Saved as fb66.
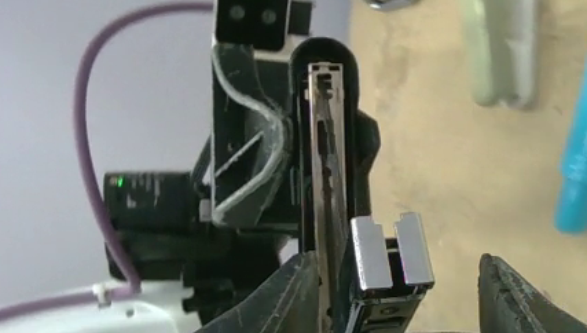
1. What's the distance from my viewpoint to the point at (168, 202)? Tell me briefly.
The depth at the point at (168, 202) is 38.3 centimetres.
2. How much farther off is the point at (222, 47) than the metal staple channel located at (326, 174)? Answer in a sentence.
From the camera, the point at (222, 47) is more distant than the metal staple channel located at (326, 174) by 10.2 centimetres.
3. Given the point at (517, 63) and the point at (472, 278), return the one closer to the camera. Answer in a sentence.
Measured from the camera, the closer of the point at (517, 63) and the point at (472, 278) is the point at (517, 63).
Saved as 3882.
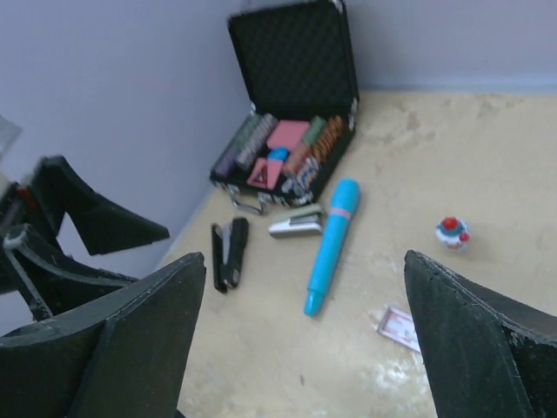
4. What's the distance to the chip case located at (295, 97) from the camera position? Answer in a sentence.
The photo places the chip case located at (295, 97) at a depth of 82.2 centimetres.
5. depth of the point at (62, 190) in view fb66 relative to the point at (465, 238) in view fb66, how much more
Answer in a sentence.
From the camera, the point at (62, 190) in view fb66 is more distant than the point at (465, 238) in view fb66 by 28.1 centimetres.
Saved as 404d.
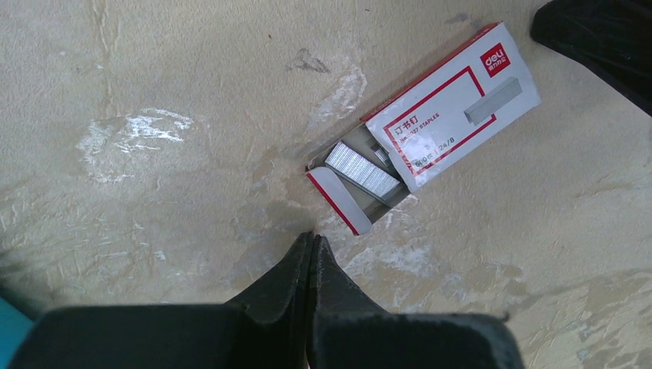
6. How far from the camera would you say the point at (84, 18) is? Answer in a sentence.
From the viewpoint of this photo, the point at (84, 18) is 11.9 centimetres away.
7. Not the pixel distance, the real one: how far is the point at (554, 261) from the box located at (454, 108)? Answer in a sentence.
The box located at (454, 108) lies at a distance from the point at (554, 261) of about 11.6 centimetres.
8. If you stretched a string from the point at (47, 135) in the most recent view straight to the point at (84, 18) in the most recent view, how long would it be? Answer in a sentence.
A string stretched from the point at (47, 135) in the most recent view to the point at (84, 18) in the most recent view would measure 4.7 centimetres.
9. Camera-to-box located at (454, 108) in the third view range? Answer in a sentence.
The box located at (454, 108) in the third view lies at roughly 13.7 centimetres from the camera.
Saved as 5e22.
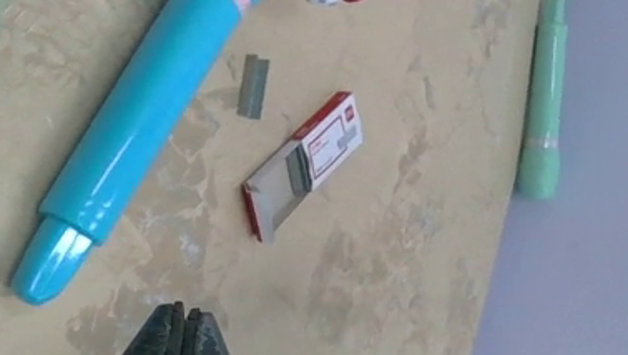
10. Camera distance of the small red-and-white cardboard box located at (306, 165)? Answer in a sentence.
The small red-and-white cardboard box located at (306, 165) appears at a camera distance of 46.4 centimetres.
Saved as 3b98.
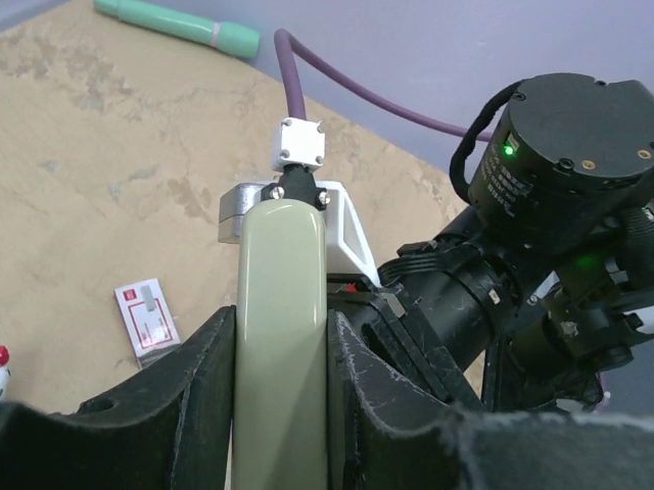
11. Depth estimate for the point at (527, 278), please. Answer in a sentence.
The point at (527, 278) has a depth from the camera of 21.8 centimetres.
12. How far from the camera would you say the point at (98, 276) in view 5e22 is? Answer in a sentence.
The camera is separated from the point at (98, 276) in view 5e22 by 33.7 centimetres.
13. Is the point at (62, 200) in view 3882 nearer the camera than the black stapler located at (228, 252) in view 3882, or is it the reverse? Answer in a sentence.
In the depth comparison of the point at (62, 200) in view 3882 and the black stapler located at (228, 252) in view 3882, the closer one is the point at (62, 200) in view 3882.
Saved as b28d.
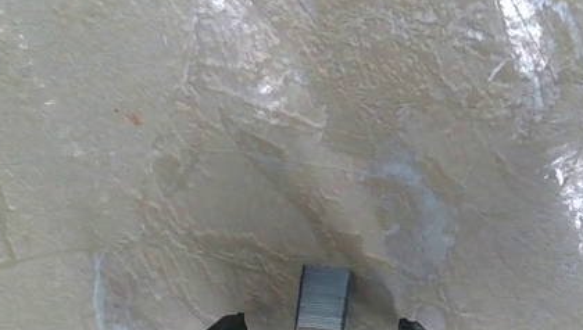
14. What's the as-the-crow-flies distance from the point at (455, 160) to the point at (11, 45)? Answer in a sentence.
The segment joining the point at (455, 160) and the point at (11, 45) has a length of 10.7 centimetres.
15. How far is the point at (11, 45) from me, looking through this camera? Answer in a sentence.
Along the camera's viewing axis, the point at (11, 45) is 14.8 centimetres out.
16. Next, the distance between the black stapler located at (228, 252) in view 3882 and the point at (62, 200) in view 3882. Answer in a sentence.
A string stretched from the black stapler located at (228, 252) in view 3882 to the point at (62, 200) in view 3882 would measure 39.2 centimetres.
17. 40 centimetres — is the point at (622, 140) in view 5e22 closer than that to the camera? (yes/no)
no
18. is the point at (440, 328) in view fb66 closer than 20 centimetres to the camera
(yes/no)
no
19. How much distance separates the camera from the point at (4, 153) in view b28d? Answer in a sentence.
Seen from the camera, the point at (4, 153) in view b28d lies at a depth of 15.2 centimetres.
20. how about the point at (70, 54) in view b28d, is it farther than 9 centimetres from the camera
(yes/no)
yes
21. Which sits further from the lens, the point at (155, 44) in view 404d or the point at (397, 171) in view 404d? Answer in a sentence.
For the point at (397, 171) in view 404d versus the point at (155, 44) in view 404d, the deeper object is the point at (397, 171) in view 404d.
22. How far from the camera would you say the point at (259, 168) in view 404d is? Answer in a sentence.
From the lens, the point at (259, 168) in view 404d is about 14.4 centimetres away.
